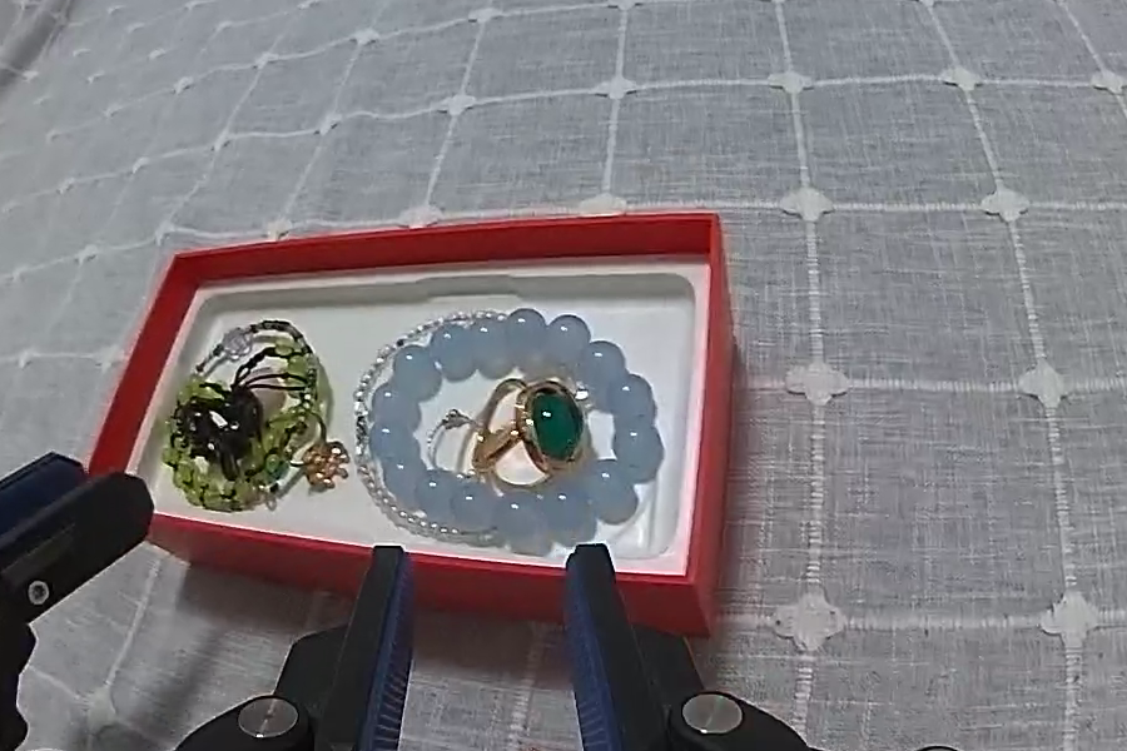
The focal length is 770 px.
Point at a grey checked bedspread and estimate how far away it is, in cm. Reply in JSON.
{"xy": [1076, 73], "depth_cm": 23.2}
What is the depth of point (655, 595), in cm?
15.1
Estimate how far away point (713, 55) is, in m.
0.30
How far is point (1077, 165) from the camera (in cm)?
21.2
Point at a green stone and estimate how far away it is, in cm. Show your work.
Position in the image: (554, 417)
Edges: (551, 386), (563, 462)
Apparent size = sqrt((563 - 551)**2 + (462 - 386)**2) = 77 px
True size ~ 1.8 cm
Distance from the camera = focal length * true size / apparent size = 770 * 1.8 / 77 = 18.0 cm
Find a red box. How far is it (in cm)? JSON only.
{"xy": [526, 254], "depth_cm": 21.0}
